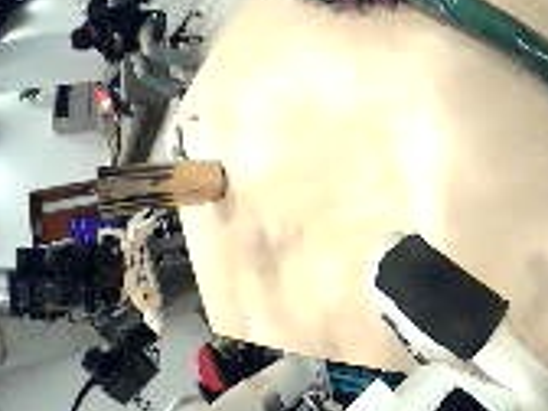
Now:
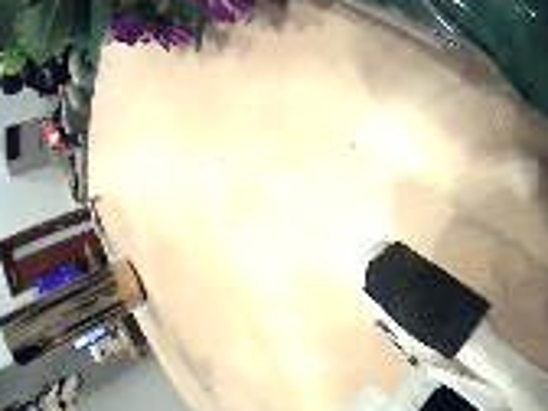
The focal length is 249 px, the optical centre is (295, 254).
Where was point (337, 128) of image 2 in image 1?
[413, 42]
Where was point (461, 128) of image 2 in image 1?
[450, 40]
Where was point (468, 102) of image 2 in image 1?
[452, 34]
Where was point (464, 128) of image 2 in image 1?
[451, 40]
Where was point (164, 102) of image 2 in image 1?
[318, 35]
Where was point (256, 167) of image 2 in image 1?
[377, 57]
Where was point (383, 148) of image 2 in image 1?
[428, 46]
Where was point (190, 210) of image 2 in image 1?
[326, 84]
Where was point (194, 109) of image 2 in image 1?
[343, 37]
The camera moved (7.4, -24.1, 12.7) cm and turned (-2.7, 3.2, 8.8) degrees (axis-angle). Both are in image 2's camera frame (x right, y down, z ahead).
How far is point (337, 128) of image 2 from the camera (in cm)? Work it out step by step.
In image 1: (413, 42)
Lens distortion: too large to triangulate
Depth ≈ 9.5 cm
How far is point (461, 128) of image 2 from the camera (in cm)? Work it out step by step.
In image 1: (450, 40)
Lens distortion: too large to triangulate
Depth ≈ 6.8 cm
